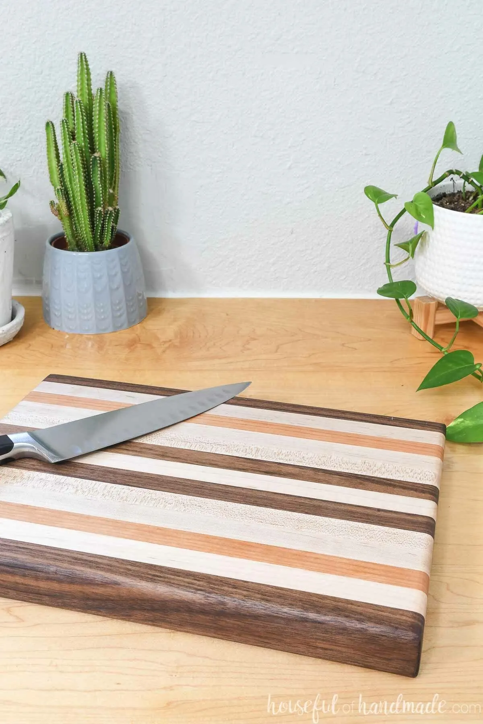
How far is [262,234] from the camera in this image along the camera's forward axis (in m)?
1.04

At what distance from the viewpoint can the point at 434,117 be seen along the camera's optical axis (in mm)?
959

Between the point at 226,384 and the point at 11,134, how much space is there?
515 mm

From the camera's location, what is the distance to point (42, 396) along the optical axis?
739 mm

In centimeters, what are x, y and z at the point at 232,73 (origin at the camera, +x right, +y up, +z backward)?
(-1, 41, -94)

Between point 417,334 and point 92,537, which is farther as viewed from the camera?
point 417,334

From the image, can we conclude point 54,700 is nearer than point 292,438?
Yes

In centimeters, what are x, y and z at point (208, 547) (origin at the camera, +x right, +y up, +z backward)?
(-3, -15, -53)

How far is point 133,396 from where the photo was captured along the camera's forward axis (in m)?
0.75

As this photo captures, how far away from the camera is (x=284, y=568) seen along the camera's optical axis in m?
0.51

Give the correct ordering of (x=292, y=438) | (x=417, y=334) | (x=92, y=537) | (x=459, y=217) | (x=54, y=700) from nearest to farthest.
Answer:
(x=54, y=700), (x=92, y=537), (x=292, y=438), (x=459, y=217), (x=417, y=334)

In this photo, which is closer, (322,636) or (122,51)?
(322,636)

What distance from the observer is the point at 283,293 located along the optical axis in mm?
1090

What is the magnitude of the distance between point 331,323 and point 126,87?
0.46 meters

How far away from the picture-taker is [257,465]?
24.6 inches

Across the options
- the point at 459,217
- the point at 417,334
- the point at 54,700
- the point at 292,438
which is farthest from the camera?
the point at 417,334

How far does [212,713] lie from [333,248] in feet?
2.48

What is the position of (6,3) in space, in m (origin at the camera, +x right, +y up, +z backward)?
(-0.33, 0.50, -0.91)

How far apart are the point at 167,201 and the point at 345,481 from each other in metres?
0.59

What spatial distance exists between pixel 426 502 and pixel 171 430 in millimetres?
262

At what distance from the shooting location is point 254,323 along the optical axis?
3.32ft

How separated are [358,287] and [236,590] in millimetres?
694

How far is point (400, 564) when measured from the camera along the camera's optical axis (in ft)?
1.68
